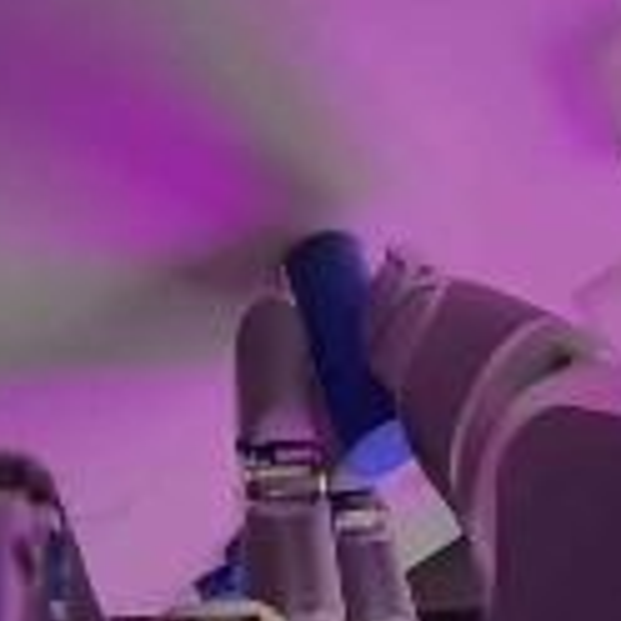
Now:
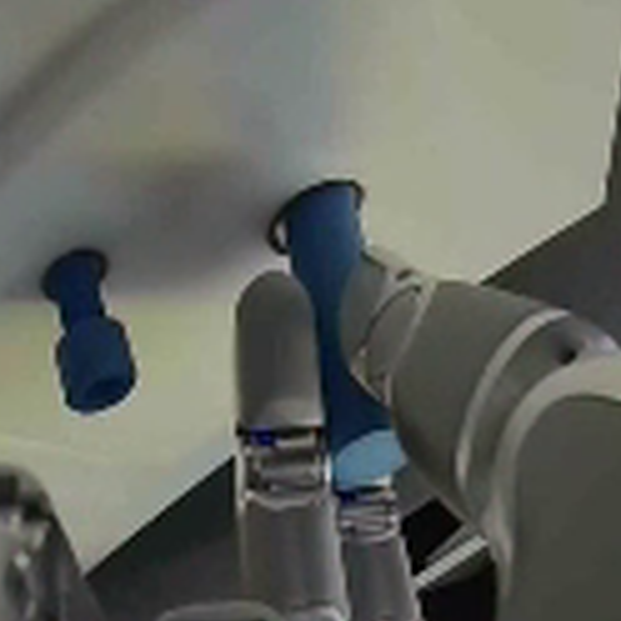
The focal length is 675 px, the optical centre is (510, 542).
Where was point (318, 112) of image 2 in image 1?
out of view
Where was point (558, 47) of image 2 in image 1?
out of view
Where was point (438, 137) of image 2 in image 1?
out of view
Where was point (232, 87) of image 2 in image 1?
out of view
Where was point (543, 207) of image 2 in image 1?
out of view
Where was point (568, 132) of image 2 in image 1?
out of view
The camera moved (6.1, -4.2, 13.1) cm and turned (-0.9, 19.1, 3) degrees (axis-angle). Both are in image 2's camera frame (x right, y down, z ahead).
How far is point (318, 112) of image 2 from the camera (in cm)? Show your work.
Match in image 1: out of view, so can't triangulate
Depth by eye ≈ 10.5 cm
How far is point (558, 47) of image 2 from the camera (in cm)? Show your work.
Match in image 1: out of view, so can't triangulate
Depth by eye ≈ 13.5 cm
